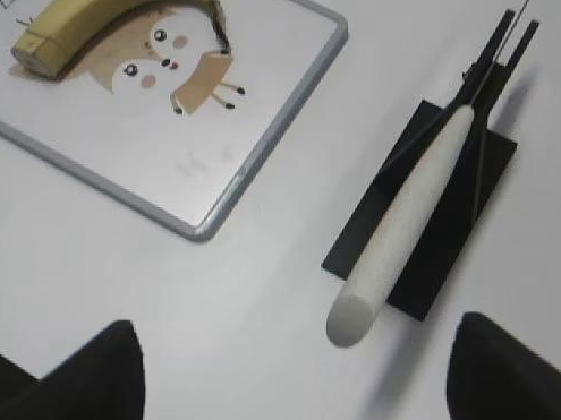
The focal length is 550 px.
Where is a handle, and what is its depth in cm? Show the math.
Position in the image: (364, 294)
Opposite edges: (385, 215), (421, 236)
Span in pixels = √((421 − 385)² + (236 − 215)²) = 42 px
Real span ≈ 1.9 cm
Distance = focal length × real span ÷ span in pixels = 550 × 1.9 ÷ 42 = 24.9 cm
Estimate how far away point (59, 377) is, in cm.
9.1
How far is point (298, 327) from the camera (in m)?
0.373
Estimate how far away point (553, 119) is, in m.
0.427
